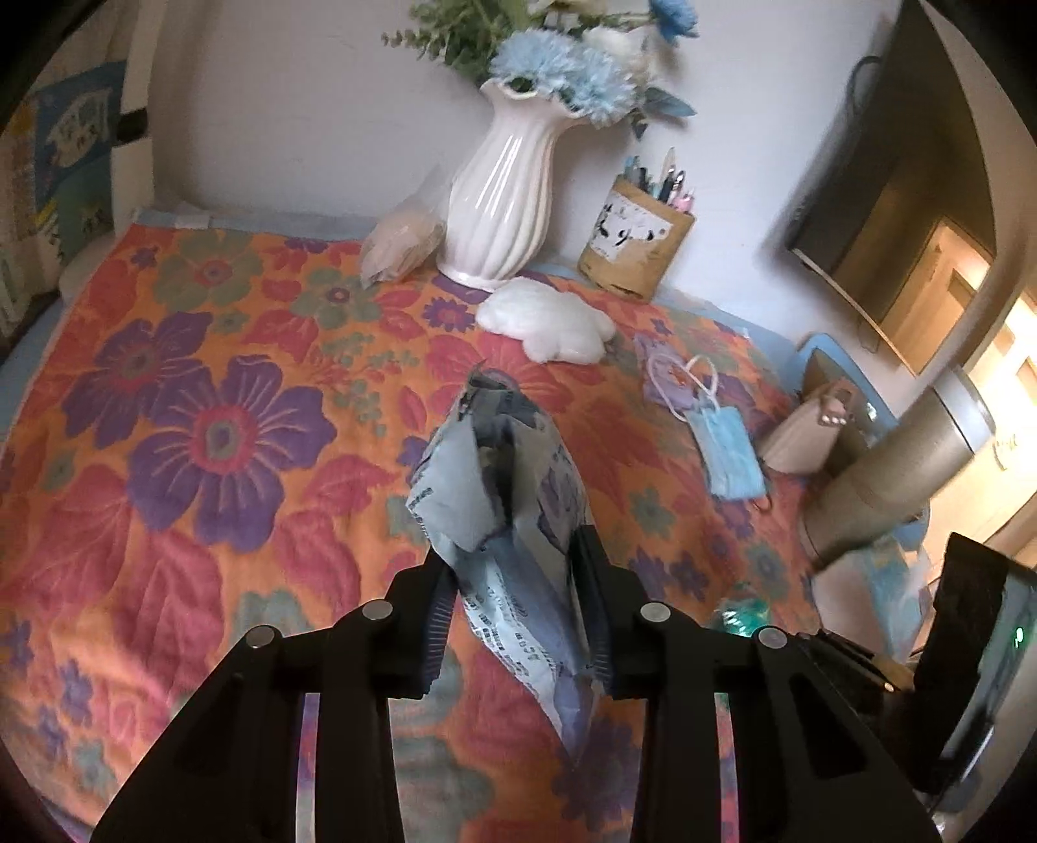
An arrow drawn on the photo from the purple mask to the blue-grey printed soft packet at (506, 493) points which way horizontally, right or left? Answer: left
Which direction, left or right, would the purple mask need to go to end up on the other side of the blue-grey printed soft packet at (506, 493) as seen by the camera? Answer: left
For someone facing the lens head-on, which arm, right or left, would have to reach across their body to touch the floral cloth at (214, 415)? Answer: left
